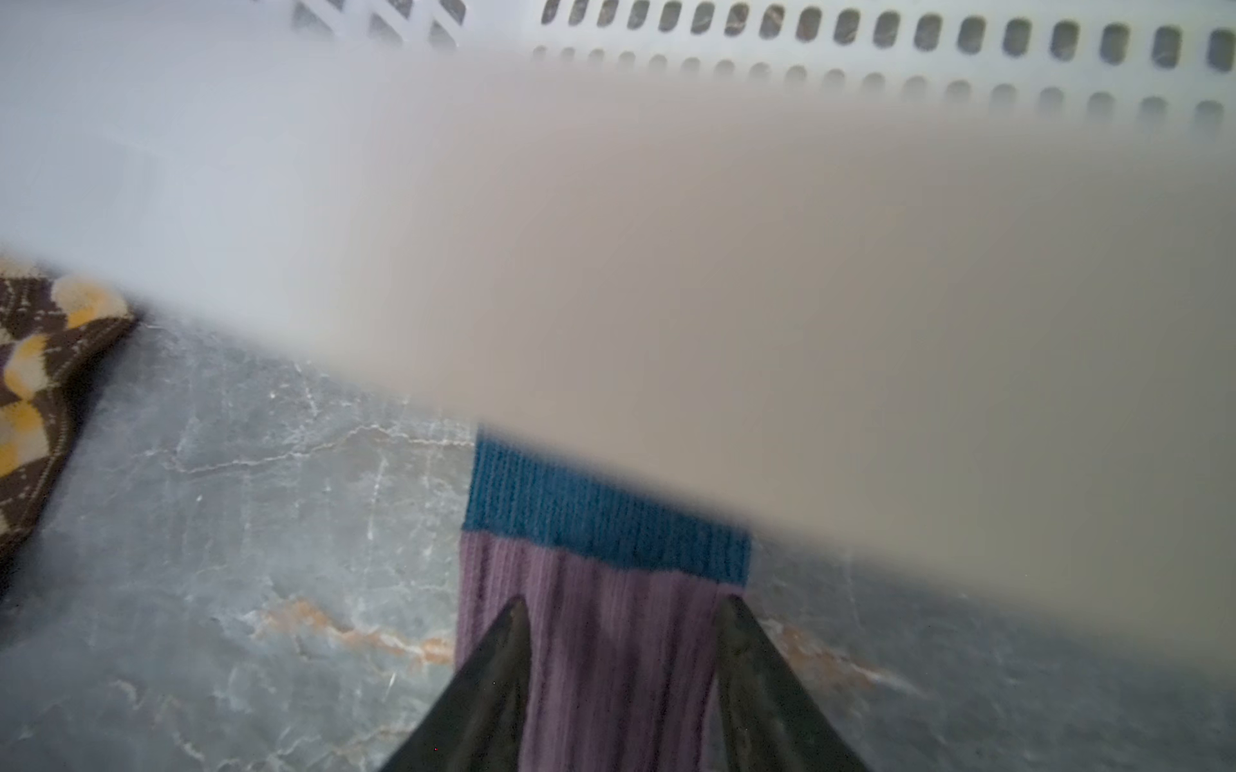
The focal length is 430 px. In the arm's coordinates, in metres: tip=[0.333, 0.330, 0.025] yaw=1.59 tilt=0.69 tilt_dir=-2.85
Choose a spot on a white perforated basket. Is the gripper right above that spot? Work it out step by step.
White perforated basket: pixel (1092, 60)
Where the gripper would land: (633, 607)
Gap right in the image ≈ 0.110 m
Gap up in the image ≈ 0.120 m
Image right, in the arm's axes = (cos(yaw), sin(yaw)) = (cos(1.59), sin(1.59)) = (-0.019, 1.000)
Image up, in the arm's axes = (-sin(yaw), cos(yaw)) = (-1.000, -0.019)
Move = gap right × image right + gap up × image up = 0.110 × (-0.019, 1.000) + 0.120 × (-1.000, -0.019) = (-0.122, 0.108) m
Goal = tip + move = (0.333, 0.330) + (-0.122, 0.108) = (0.211, 0.438) m
Length of the move = √((-0.122)² + 0.108²) = 0.163 m
Lined up (within 0.02 m)? 0.163 ≥ 0.02, so no
